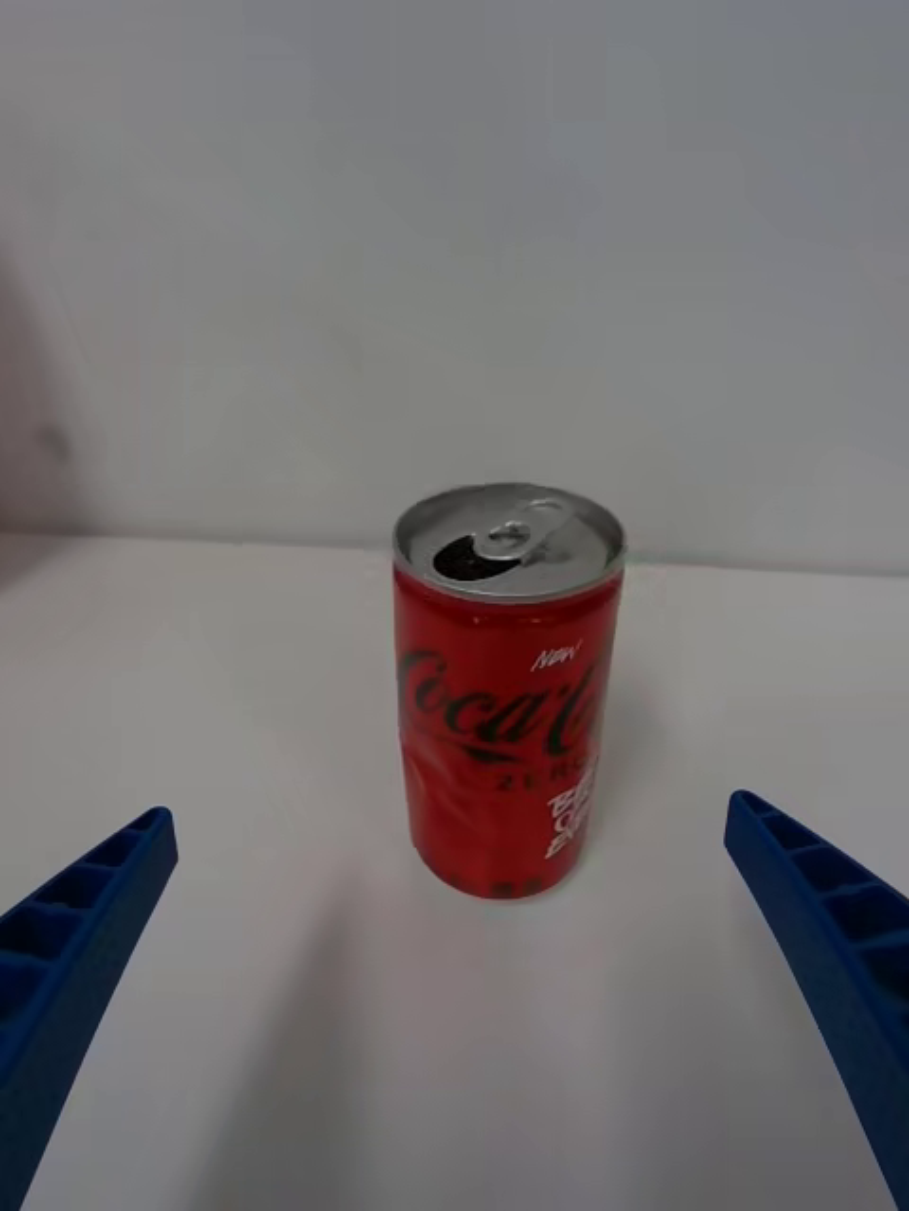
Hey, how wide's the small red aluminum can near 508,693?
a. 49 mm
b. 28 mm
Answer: a
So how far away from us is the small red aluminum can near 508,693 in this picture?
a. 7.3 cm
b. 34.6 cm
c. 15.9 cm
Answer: c
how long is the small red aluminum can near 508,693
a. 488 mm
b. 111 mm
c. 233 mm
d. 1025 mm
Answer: b
